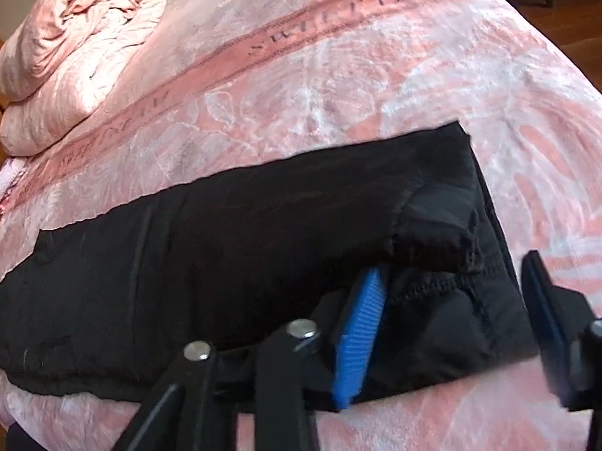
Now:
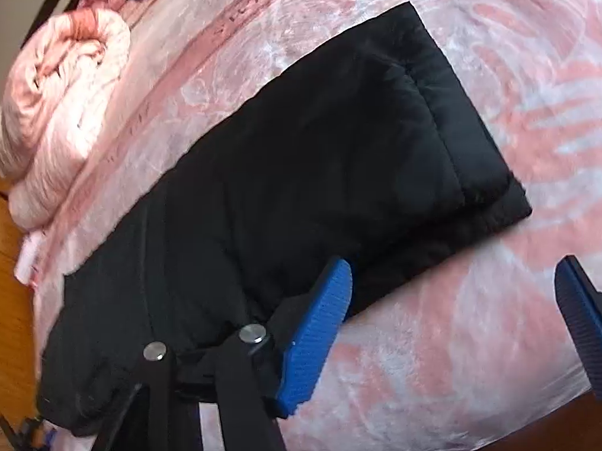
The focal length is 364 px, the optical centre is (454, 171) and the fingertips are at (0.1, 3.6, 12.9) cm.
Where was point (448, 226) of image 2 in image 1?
[464, 355]
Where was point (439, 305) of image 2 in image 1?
[438, 413]
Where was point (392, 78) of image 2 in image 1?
[431, 195]
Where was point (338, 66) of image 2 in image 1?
[383, 158]
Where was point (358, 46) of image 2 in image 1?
[404, 151]
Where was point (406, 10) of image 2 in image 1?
[458, 130]
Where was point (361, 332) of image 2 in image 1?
[360, 419]
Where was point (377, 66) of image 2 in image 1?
[418, 178]
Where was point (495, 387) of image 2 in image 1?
out of view
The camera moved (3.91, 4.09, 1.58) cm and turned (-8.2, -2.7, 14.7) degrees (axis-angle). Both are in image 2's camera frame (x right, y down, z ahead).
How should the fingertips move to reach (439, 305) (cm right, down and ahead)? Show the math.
Match in image 1: (438, 413)
Lens distortion: too large to triangulate
Depth ≈ 17.6 cm
Right of the camera ≈ -0.7 cm
Down from the camera ≈ 6.8 cm
Offset = (right, down, depth) − fingertips = (-0.7, 6.8, 17.6) − (0.1, 3.6, 12.9) = (-0.8, 3.2, 4.7) cm
If I closed now, would that point be between the fingertips? no
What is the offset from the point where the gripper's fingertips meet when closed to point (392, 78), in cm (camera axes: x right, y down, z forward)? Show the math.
Match in image 1: (431, 195)
Lens distortion: small
With the camera's turn undone = (431, 195) rotated by (8.2, 2.7, -14.7) degrees = (448, 146)
Disparity in y = 146 − 78 = 68 px
Pixels from centre = 146 − 171 = -25 px
Depth = (focal length × move down − pixels from centre × move ahead) ÷ disparity = (364 × 4.09 − (-25) × 1.58) ÷ 68 = (1488.76 − (-39.5)) ÷ 68 = 1528.26 ÷ 68 = 22.5 cm
Right of the camera ≈ -3.9 cm
Down from the camera ≈ -6.0 cm
Offset = (right, down, depth) − fingertips = (-3.9, -6.0, 22.5) − (0.1, 3.6, 12.9) = (-4.0, -9.6, 9.6) cm
If I closed now, would that point be between the fingertips? no
